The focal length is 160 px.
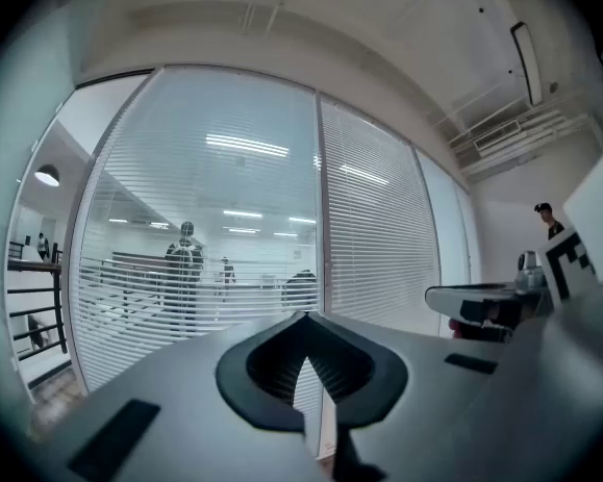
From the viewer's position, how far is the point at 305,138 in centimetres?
65.8

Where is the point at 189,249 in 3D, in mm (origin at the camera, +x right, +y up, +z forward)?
(-353, -27, 435)

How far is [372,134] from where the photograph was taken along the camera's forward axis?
2.865 feet

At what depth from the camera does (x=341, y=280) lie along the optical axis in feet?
1.990

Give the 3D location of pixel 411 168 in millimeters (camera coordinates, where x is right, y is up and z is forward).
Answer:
(857, 570, 1005)

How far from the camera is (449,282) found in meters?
0.962

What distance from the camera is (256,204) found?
539mm

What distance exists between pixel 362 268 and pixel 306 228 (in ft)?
1.012

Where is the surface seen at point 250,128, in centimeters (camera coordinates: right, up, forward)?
(-21.7, 47.3, 56.2)

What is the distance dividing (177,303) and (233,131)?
0.658 m

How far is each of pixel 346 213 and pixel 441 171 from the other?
1.527m

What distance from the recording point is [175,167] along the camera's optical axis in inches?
17.17

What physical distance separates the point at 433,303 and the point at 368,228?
1.995 feet

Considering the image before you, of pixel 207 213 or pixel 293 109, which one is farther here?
pixel 293 109

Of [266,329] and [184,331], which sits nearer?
[266,329]

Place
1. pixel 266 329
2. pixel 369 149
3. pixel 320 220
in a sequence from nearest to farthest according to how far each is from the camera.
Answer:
pixel 266 329
pixel 320 220
pixel 369 149

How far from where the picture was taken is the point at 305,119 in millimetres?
680

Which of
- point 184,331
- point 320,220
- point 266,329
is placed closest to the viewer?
point 266,329

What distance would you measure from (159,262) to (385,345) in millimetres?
584

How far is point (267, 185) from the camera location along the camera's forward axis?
56.1cm

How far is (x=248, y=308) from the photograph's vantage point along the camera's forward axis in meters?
0.475

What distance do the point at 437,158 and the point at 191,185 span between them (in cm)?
214.3
